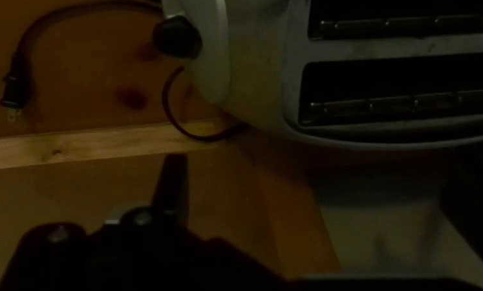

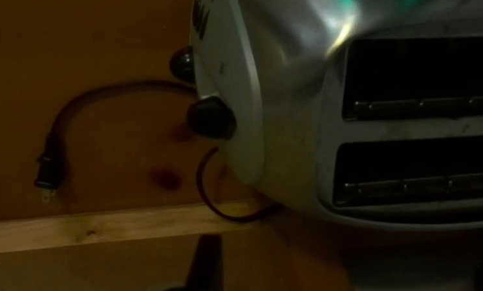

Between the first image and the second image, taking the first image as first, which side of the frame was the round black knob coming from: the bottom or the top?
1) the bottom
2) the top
2
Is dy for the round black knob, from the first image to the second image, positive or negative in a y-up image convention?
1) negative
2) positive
1
